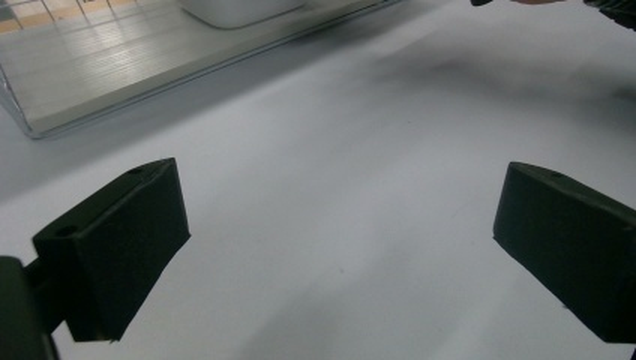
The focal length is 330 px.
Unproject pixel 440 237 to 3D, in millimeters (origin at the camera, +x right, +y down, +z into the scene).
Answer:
(63, 30, 168)

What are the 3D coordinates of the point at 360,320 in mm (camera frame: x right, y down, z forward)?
(18, 60, 140)

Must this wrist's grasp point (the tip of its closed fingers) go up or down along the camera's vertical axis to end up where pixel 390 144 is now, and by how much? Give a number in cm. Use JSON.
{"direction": "up", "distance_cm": 2.5}

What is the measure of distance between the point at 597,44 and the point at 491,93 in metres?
0.162

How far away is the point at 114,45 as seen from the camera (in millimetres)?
270

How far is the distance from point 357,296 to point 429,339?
0.034 m

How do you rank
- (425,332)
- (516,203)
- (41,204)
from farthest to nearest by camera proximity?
1. (41,204)
2. (425,332)
3. (516,203)

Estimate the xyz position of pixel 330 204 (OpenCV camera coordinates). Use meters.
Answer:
(0.007, 0.014, 0.181)

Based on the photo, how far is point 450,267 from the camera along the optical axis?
15.7 cm

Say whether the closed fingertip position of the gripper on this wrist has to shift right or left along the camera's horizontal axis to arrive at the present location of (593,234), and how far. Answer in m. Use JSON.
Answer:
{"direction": "right", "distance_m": 0.046}

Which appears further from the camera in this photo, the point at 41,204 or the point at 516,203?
the point at 41,204

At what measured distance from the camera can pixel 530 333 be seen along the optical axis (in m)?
0.137

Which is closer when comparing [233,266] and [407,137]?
[233,266]

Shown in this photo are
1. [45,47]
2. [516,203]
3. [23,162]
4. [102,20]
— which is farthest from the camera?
[102,20]

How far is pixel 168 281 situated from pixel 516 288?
0.162m

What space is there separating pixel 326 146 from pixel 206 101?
102 millimetres

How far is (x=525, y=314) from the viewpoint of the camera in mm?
142

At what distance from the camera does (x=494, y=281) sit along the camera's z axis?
152 millimetres

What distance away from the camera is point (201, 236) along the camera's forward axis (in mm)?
167

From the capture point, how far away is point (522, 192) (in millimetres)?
83

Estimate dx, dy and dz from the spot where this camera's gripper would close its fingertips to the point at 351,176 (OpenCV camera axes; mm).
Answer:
(10, -4, 84)

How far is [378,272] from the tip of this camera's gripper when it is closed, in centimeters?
6.3

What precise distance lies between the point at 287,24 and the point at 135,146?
0.171m

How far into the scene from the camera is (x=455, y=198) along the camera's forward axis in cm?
18.5

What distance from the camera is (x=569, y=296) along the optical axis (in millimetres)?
72

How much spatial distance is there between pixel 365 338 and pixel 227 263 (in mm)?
72

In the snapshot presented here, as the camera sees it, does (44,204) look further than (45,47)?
No
